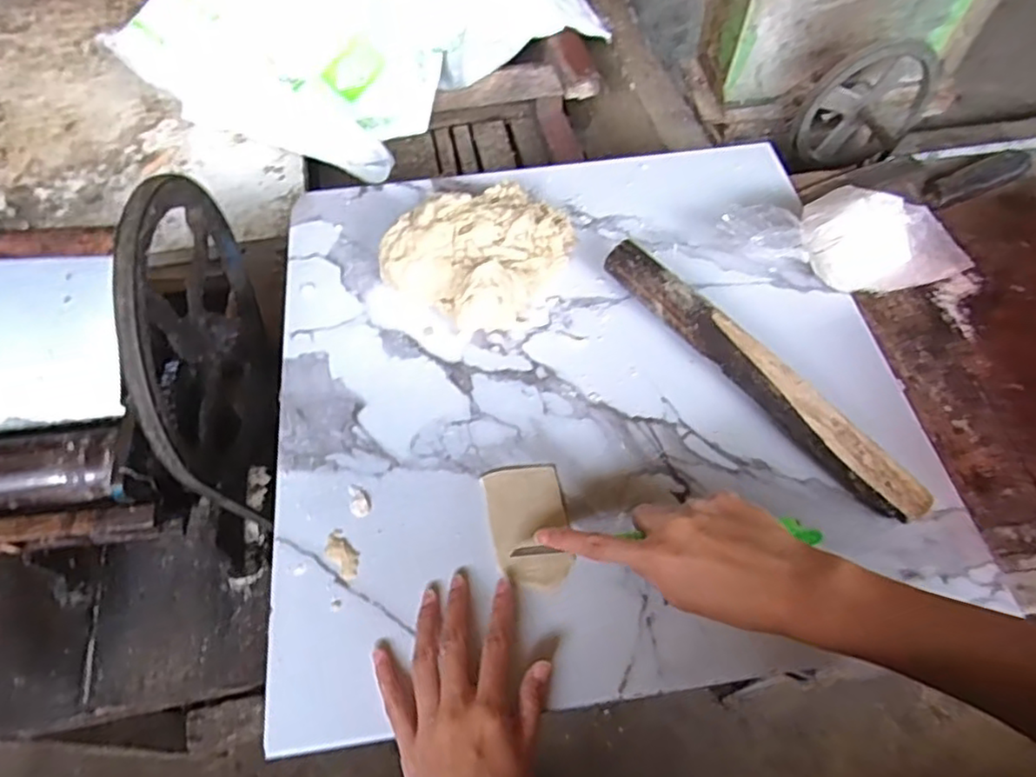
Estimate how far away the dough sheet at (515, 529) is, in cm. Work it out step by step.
Edges: (516, 465), (540, 589)
Physical size ~ 9.0 cm
Size in pixels = sqrt((540 - 516)**2 + (589 - 465)**2) = 126 px
Focal length ~ 650 px
Distance from the camera = focal length * physical size / size in pixels = 650 * 9.0 / 126 = 46.4 cm
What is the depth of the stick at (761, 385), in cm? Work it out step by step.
Edges: (614, 246), (919, 518)
Physical size ~ 32.3 cm
Size in pixels = sqrt((919 - 614)**2 + (518 - 246)**2) = 409 px
Distance from the camera = focal length * physical size / size in pixels = 650 * 32.3 / 409 = 51.3 cm
